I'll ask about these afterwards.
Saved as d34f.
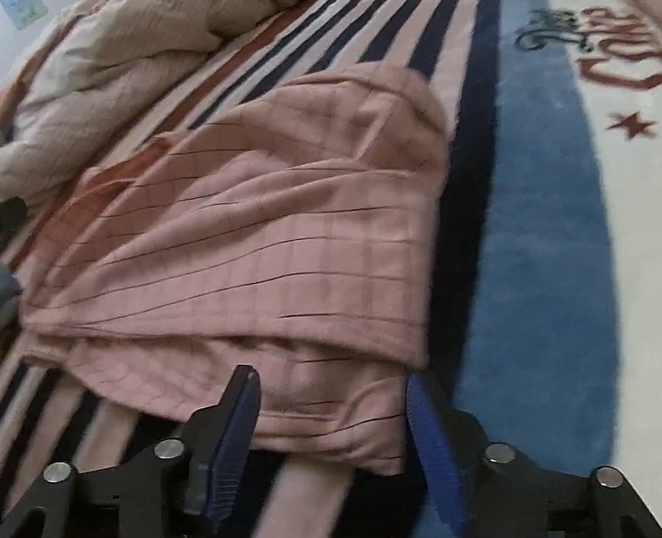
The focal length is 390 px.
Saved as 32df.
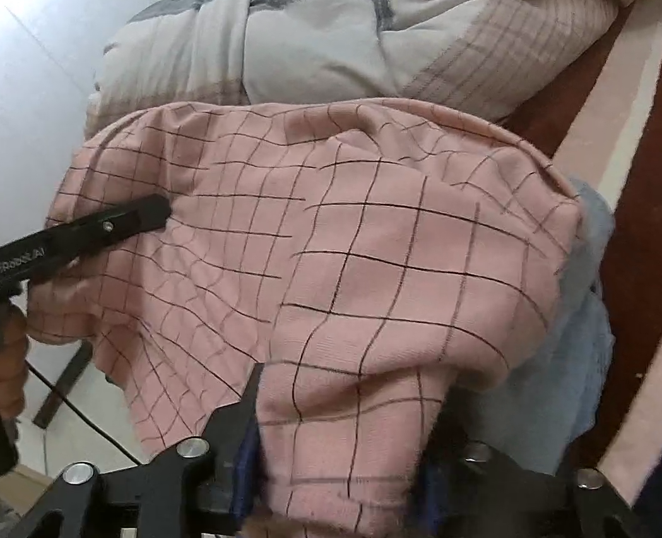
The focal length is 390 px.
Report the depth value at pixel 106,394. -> 60.4 in.
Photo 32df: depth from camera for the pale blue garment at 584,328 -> 5.3 in.
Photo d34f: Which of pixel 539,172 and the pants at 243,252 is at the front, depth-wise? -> The pants at 243,252.
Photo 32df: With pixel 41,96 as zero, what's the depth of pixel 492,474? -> -50.8 in.
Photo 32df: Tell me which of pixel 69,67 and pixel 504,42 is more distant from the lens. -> Pixel 69,67.
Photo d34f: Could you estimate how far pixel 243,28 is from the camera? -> 27.9 in.
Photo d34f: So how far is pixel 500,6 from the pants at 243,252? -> 19.0 in.
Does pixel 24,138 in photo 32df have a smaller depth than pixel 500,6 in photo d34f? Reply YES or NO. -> NO.
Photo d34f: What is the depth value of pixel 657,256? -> 5.4 in.
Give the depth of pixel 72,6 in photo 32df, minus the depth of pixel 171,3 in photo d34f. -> 28.7 in.
